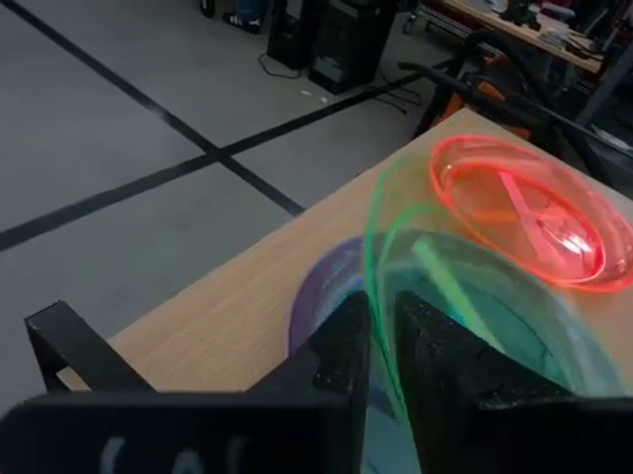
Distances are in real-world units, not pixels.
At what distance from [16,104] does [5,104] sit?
0.033 metres

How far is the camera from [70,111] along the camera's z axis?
1838mm

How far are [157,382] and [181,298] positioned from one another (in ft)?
0.118

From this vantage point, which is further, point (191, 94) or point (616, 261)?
point (191, 94)

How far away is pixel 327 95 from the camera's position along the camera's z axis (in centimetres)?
247.2

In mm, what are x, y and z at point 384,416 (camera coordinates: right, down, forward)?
(26, 68, 160)

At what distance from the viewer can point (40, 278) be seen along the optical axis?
1.254m

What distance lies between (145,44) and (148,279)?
1648 mm

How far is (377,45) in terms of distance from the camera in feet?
8.402

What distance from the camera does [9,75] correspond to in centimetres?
191.4

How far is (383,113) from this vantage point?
249.0 cm

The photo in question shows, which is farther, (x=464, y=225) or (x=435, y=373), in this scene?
(x=464, y=225)

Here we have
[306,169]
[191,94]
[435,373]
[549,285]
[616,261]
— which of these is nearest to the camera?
[435,373]

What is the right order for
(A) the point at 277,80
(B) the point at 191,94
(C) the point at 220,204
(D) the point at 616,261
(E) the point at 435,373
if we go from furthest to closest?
(A) the point at 277,80 → (B) the point at 191,94 → (C) the point at 220,204 → (D) the point at 616,261 → (E) the point at 435,373

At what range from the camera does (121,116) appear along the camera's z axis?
1.898 metres

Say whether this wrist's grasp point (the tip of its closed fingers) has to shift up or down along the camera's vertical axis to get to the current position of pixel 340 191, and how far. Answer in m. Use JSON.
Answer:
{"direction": "up", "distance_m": 0.047}

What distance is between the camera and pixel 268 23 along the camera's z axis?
2.805m

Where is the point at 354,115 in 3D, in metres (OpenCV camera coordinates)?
(0.213, -0.683, 2.390)

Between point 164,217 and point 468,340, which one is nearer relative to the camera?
point 468,340

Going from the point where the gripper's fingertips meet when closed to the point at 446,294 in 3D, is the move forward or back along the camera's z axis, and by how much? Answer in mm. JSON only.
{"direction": "forward", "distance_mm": 99}

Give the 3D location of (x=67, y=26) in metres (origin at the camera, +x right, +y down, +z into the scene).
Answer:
(-1.289, -1.095, 2.321)

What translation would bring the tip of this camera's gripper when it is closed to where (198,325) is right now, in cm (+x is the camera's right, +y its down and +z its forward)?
(-6.4, 1.4, 6.0)

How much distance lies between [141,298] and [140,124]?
929mm

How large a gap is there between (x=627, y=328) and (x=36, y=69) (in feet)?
7.887

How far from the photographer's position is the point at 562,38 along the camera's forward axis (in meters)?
2.083

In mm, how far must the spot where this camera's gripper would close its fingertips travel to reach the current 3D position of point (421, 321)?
25
